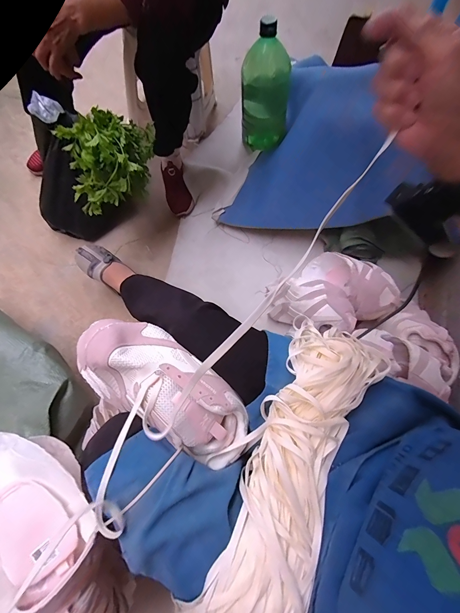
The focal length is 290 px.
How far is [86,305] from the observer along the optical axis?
2.614 feet

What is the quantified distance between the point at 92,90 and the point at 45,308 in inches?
43.41

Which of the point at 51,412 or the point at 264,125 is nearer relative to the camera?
the point at 51,412

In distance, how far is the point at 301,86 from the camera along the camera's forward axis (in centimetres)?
99.6

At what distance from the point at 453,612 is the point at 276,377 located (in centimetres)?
23.3

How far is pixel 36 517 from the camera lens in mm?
386

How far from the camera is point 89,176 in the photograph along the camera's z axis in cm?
67.8

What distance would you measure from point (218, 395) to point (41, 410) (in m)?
0.367

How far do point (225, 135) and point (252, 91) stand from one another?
189 millimetres

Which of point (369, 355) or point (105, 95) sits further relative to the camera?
point (105, 95)

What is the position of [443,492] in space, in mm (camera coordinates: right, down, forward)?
(161, 141, 216)

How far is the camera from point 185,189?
0.944 m

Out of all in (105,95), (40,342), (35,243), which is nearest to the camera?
(40,342)

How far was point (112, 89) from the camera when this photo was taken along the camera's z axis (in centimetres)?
131.9

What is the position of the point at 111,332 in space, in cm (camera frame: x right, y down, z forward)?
(-15.2, 3.4, 36.8)

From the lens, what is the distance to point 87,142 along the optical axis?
62.9 centimetres

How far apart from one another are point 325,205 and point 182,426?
0.666m

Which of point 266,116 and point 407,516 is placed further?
point 266,116

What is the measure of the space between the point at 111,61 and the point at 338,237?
128.5 centimetres

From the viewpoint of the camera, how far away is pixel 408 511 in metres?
0.234

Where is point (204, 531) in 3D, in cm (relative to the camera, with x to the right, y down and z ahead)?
(-2.7, 24.2, 30.7)

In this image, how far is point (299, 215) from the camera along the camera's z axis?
833 mm

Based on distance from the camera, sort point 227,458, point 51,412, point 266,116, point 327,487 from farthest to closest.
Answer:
point 266,116
point 51,412
point 227,458
point 327,487
